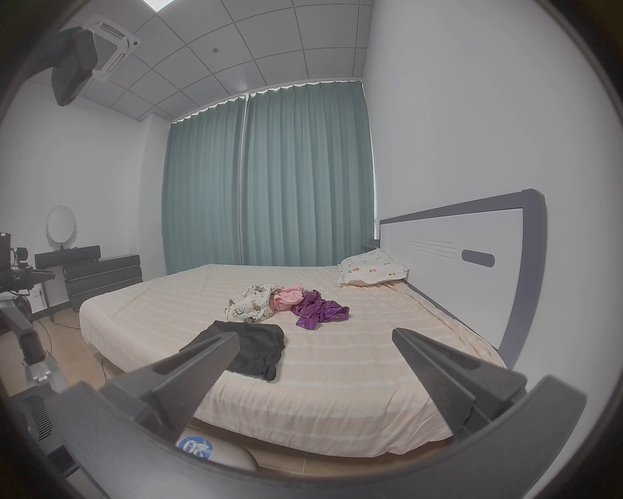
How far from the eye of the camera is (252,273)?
4.710 ft

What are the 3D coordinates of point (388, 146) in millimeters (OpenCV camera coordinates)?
(683, -904, 1256)

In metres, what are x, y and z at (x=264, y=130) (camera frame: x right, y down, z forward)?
(-0.625, -1.592, 1.924)

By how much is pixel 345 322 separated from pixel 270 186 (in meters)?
1.871

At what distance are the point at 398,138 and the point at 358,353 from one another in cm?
137.4

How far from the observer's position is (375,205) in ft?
6.053

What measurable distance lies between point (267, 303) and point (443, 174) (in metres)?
0.960

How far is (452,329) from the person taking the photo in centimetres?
46.5

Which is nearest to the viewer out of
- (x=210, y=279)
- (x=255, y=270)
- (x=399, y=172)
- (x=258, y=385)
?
(x=258, y=385)

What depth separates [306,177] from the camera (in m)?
1.949

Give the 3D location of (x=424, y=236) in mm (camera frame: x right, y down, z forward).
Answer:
(590, -68, 774)

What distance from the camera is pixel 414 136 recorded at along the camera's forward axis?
2.645ft

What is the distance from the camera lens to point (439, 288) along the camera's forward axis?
24.80 inches

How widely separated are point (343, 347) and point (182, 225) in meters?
2.800

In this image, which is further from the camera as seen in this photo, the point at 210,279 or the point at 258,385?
the point at 210,279

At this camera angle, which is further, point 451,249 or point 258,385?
point 451,249

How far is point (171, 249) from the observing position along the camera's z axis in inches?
89.97

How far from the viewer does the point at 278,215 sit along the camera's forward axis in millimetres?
2042

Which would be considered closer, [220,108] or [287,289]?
[287,289]

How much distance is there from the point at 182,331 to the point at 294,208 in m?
1.734

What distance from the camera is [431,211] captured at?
0.706 metres

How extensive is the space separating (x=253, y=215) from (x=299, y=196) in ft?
2.083

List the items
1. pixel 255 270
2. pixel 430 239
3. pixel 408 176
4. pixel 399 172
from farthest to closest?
1. pixel 255 270
2. pixel 399 172
3. pixel 408 176
4. pixel 430 239
